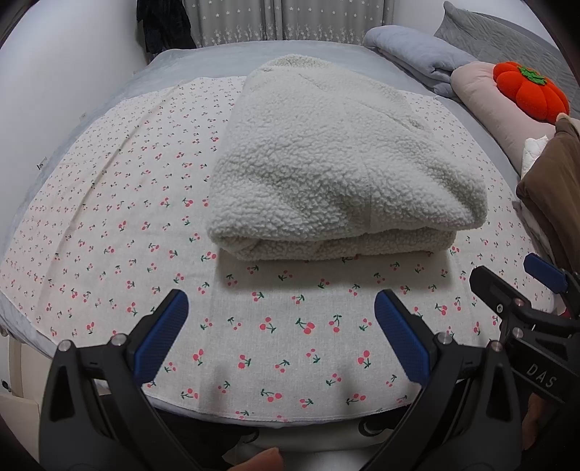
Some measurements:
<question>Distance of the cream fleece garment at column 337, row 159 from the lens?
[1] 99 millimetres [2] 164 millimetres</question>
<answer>[2]</answer>
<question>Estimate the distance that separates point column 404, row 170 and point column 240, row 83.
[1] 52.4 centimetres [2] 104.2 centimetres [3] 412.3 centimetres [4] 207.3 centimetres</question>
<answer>[1]</answer>
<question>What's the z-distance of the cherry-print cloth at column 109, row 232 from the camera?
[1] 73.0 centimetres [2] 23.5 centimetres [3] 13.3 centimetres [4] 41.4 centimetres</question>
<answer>[2]</answer>
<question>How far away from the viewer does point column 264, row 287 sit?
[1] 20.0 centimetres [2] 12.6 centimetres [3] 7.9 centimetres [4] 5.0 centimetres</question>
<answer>[1]</answer>
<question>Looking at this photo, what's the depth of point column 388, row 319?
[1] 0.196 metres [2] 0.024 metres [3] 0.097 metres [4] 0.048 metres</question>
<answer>[3]</answer>
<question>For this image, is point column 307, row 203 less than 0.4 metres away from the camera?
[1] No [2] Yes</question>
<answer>[2]</answer>
